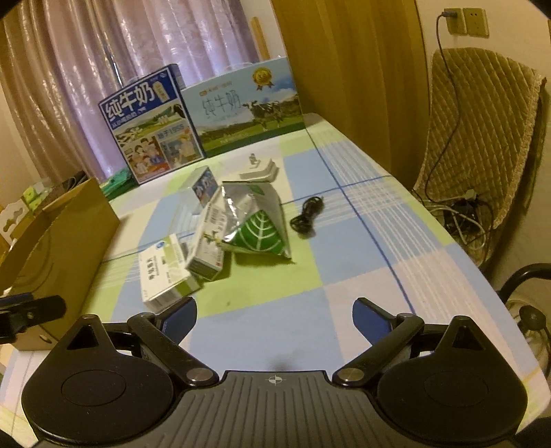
Relative to the camera, the open cardboard box at pixel (65, 234) sits at a depth of 13.3 inches.
Relative to the camera, the silver-and-green foil pouch at pixel (257, 221) sits at a depth of 12.2 inches.
Relative to the camera, the checked tablecloth at pixel (362, 255) sits at a depth of 10.9 inches.
Relative to the camera, the white-and-green medicine box at pixel (165, 272) sits at a depth of 12.2 inches.
Relative to the camera, the spot at (316, 360) sits at a depth of 8.0 inches.
